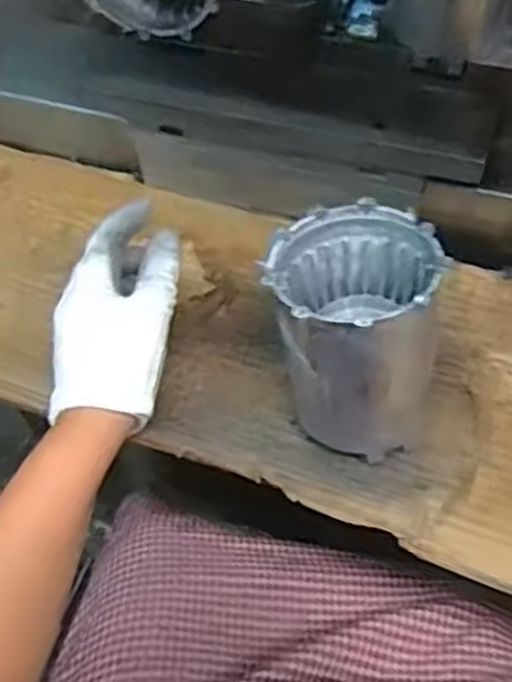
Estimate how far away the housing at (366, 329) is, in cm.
47.2
